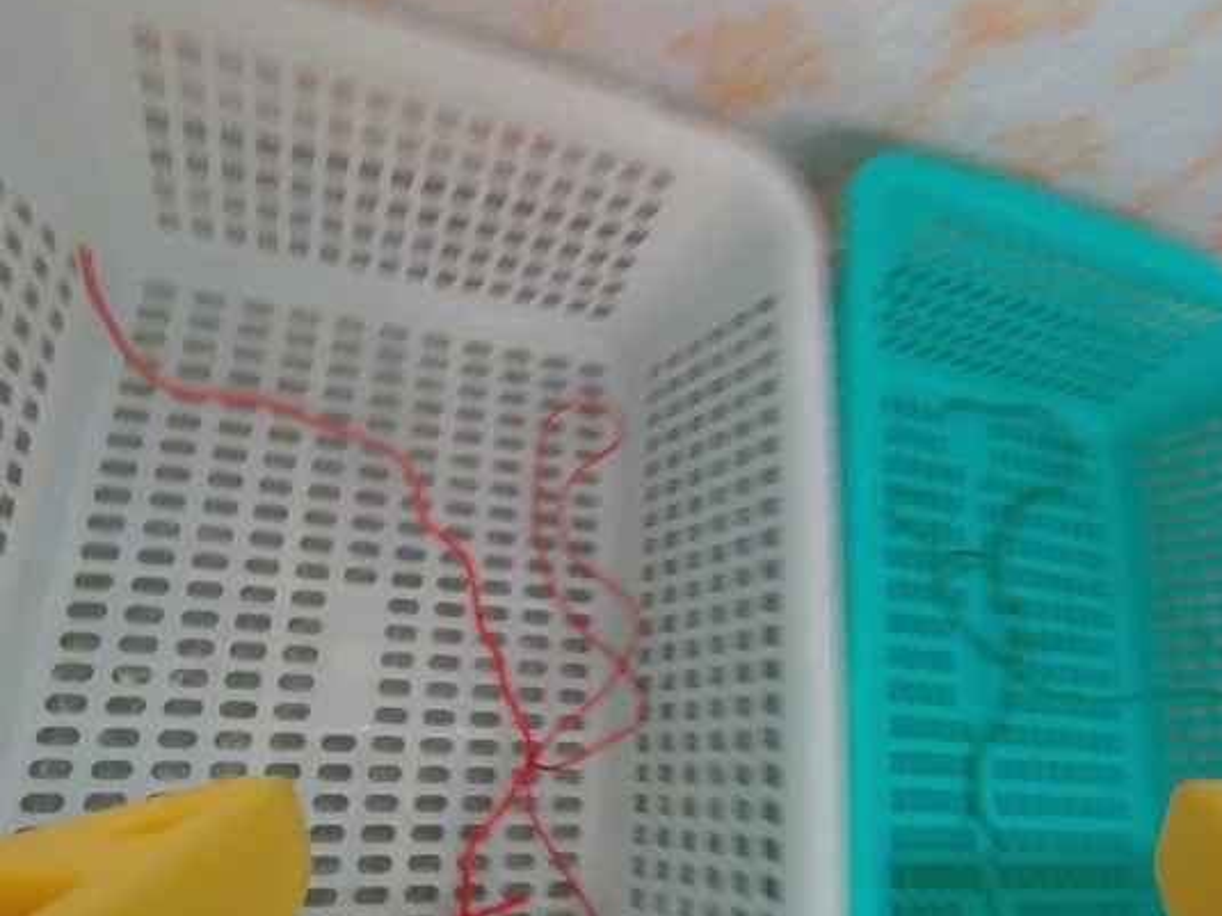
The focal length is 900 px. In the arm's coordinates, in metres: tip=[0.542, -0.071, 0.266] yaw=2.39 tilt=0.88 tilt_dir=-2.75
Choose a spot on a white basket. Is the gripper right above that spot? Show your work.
White basket: at (373, 222)
Where the gripper would land: (419, 802)
Gap right in the picture ≈ -0.039 m
Gap up in the picture ≈ 0.194 m
Picture right, in the arm's axes = (cos(yaw), sin(yaw)) = (cos(2.39), sin(2.39)) = (-0.731, 0.683)
Picture up, in the arm's axes = (-sin(yaw), cos(yaw)) = (-0.683, -0.731)
Move = gap right × picture right + gap up × picture up = -0.039 × (-0.731, 0.683) + 0.194 × (-0.683, -0.731) = (-0.104, -0.168) m
Goal = tip + move = (0.542, -0.071) + (-0.104, -0.168) = (0.438, -0.239) m
Distance to move = √((-0.104)² + (-0.168)²) = 0.198 m
Lined up (within 0.02 m)? 0.198 ≥ 0.02, so no
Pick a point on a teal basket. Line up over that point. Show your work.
Teal basket: at (1104, 519)
Where the gripper would land: (419, 802)
Gap right in the picture ≈ 0.333 m
Gap up in the picture ≈ 0.137 m
Picture right, in the arm's axes = (cos(yaw), sin(yaw)) = (cos(2.39), sin(2.39)) = (-0.731, 0.683)
Picture up, in the arm's axes = (-sin(yaw), cos(yaw)) = (-0.683, -0.731)
Move = gap right × picture right + gap up × picture up = 0.333 × (-0.731, 0.683) + 0.137 × (-0.683, -0.731) = (-0.337, 0.127) m
Goal = tip + move = (0.542, -0.071) + (-0.337, 0.127) = (0.205, 0.056) m
Distance to move = √((-0.337)² + 0.127²) = 0.360 m
Already lined up (within 0.02 m)? 0.360 ≥ 0.02, so no
